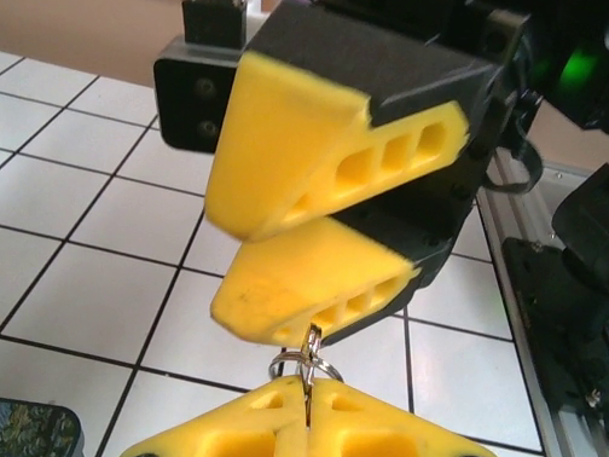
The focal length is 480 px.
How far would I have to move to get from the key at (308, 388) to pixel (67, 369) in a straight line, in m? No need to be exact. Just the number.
0.29
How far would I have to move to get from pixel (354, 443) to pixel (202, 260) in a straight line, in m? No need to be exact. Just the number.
0.36
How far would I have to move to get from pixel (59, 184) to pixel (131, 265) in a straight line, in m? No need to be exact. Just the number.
0.13
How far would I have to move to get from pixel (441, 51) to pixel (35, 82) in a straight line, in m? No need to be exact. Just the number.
0.61
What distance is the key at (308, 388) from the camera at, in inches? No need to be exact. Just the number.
3
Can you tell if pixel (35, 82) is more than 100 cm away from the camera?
Nope.
